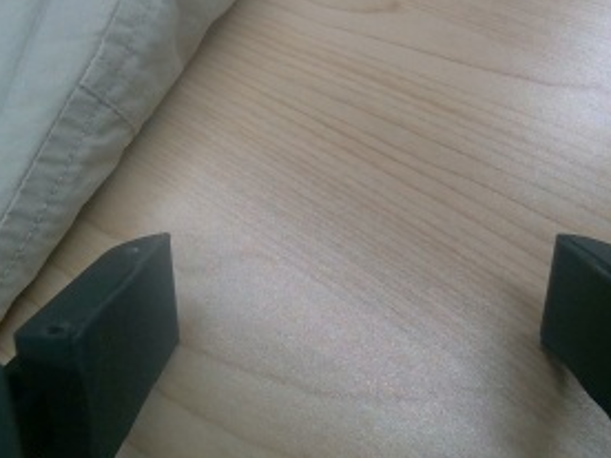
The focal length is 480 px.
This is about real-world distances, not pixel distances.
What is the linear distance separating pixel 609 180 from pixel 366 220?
0.06 m

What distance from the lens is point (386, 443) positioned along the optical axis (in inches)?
3.58

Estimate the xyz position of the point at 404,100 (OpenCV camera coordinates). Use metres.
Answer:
(0.028, -0.036, 0.134)

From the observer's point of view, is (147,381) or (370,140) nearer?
(147,381)

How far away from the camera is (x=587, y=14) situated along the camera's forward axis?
151 millimetres

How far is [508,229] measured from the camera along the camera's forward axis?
0.11 metres

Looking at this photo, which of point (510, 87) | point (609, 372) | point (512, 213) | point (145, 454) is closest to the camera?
point (609, 372)

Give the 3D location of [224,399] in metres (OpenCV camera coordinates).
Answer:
(-0.016, 0.034, 0.096)

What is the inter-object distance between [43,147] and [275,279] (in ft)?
0.18

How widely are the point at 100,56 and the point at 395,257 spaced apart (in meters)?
0.08

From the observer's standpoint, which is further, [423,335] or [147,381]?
[423,335]

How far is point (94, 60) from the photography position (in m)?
0.10

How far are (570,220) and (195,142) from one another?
96 millimetres

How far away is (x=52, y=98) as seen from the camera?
0.10 metres

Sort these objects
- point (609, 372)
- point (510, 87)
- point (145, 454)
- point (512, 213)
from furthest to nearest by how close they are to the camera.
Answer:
point (510, 87) > point (512, 213) > point (145, 454) > point (609, 372)

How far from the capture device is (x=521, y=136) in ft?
0.42

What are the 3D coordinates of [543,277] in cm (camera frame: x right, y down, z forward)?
(5.4, 1.1, 10.7)

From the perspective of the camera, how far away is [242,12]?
0.15 meters

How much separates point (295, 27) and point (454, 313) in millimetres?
100

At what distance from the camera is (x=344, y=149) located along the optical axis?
0.413 ft

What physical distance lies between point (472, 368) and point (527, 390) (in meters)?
0.01

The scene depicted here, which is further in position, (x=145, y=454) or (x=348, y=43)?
(x=348, y=43)

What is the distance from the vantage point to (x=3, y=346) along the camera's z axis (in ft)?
0.30
